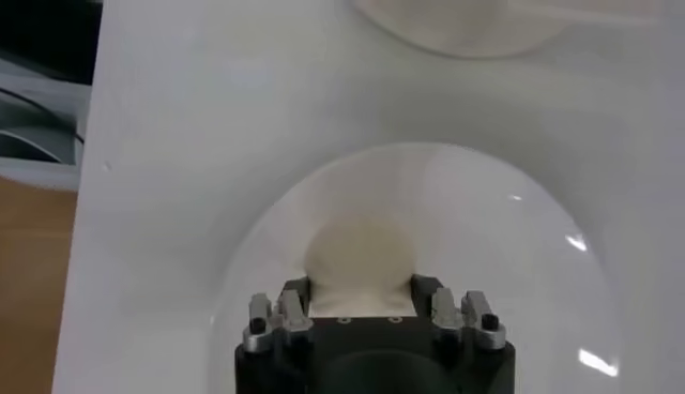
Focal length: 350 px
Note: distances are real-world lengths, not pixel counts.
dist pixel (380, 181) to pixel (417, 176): 0.024 metres
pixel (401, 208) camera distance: 0.232 metres
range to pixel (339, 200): 0.231 metres
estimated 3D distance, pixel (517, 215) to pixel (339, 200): 0.119 metres
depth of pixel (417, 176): 0.222 metres
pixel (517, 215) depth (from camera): 0.233 metres
